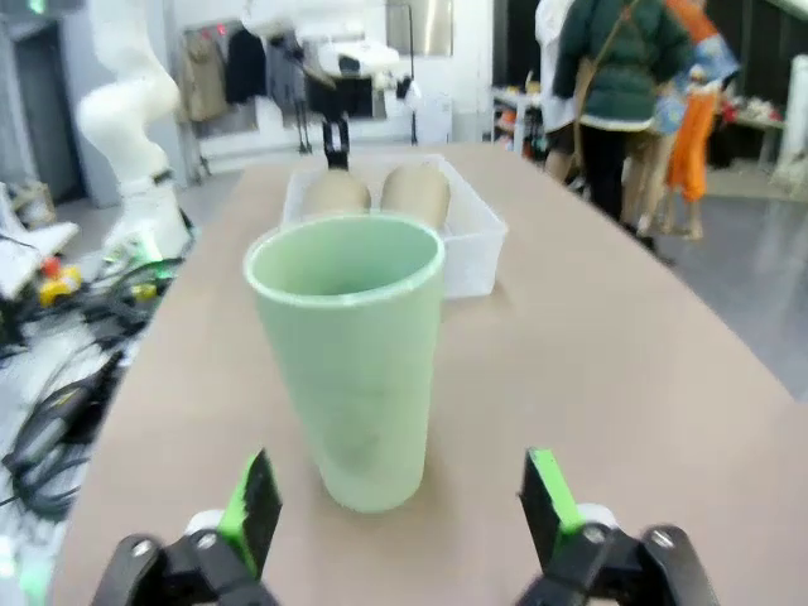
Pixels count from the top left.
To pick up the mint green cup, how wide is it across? 0.070 m
